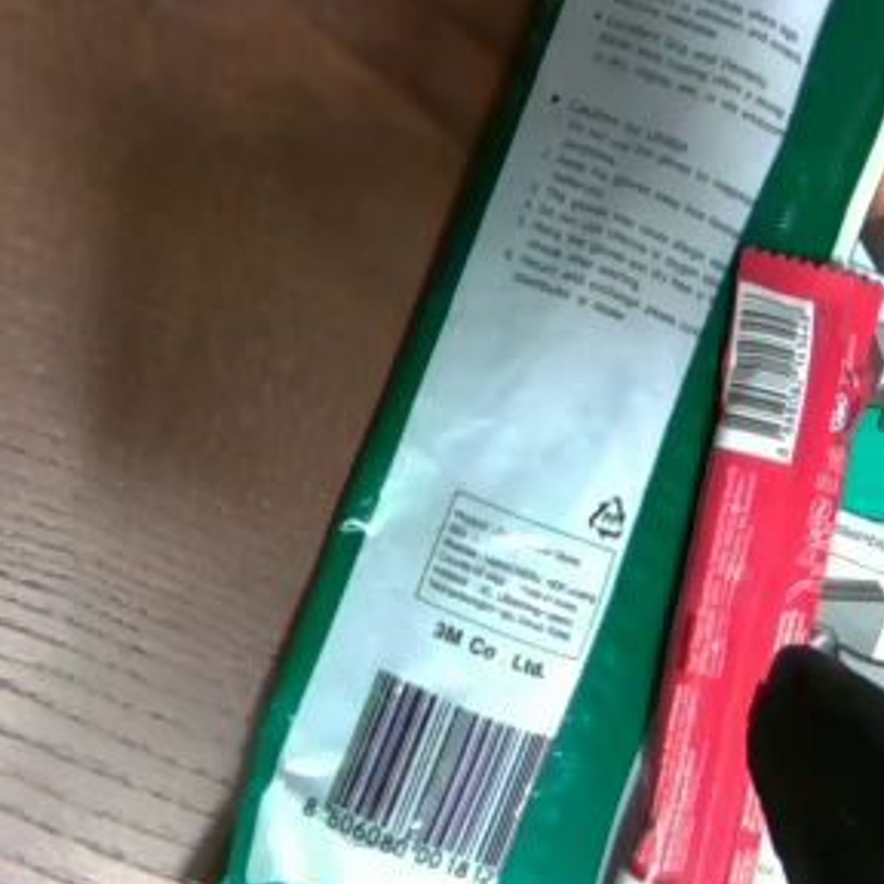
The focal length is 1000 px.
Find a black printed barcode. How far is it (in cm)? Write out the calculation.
Location: (437, 775)
Edges: (353, 741), (524, 810)
Apparent size = sqrt((524 - 353)^2 + (810 - 741)^2) = 184 px
True size: about 3.5 cm
Distance = focal length * true size / apparent size = 1000 * 3.5 / 184 = 19.0 cm
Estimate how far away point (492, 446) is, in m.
0.19
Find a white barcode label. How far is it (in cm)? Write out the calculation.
Location: (771, 317)
Edges: (755, 452), (777, 294)
Apparent size = sqrt((777 - 755)^2 + (452 - 294)^2) = 160 px
True size: about 3.1 cm
Distance = focal length * true size / apparent size = 1000 * 3.1 / 160 = 19.4 cm
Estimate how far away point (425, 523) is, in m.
0.19
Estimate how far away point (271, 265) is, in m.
0.20
